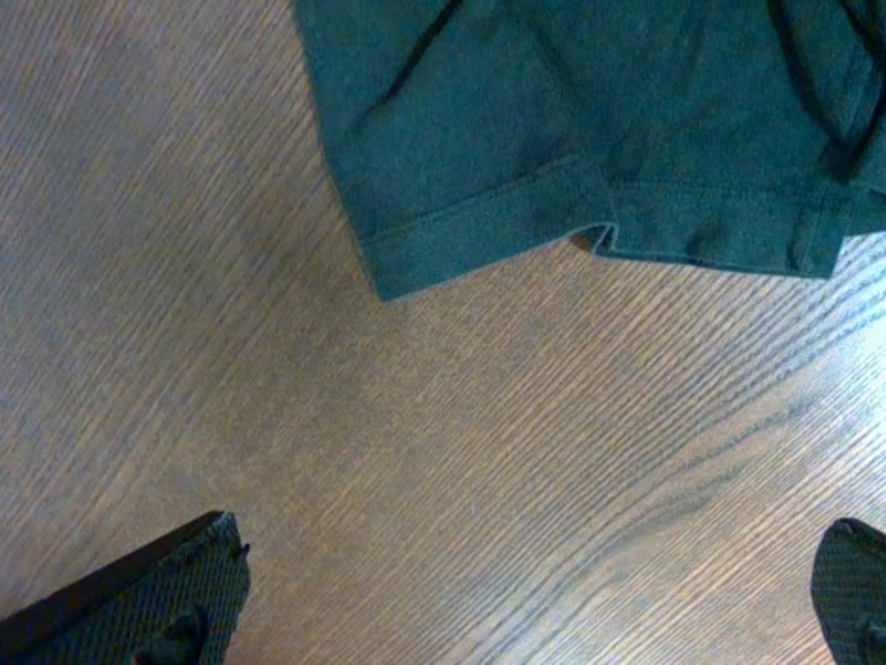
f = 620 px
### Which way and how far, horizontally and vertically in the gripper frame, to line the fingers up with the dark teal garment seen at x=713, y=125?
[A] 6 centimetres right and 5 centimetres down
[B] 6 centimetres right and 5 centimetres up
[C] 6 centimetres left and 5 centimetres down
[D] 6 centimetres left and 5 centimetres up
B

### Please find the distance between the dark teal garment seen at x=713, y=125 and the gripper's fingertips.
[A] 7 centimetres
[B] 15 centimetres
B

